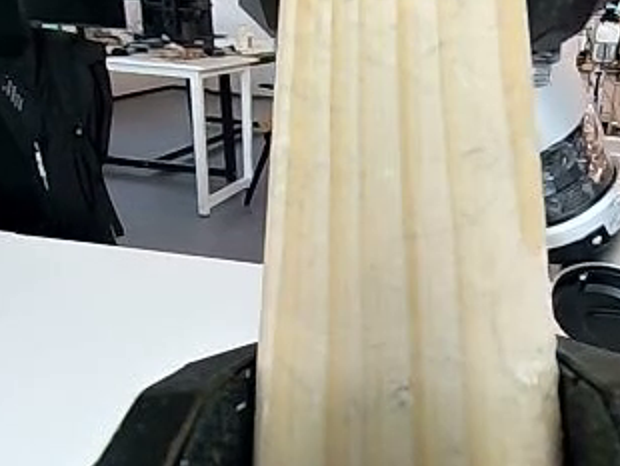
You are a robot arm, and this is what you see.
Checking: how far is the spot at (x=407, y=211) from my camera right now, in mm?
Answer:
84
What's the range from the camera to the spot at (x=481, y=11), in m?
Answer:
0.094
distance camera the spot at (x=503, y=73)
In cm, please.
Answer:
9.1
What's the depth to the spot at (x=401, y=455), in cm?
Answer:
7.0
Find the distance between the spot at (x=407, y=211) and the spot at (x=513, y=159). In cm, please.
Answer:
1.7
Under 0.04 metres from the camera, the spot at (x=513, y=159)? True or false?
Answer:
False
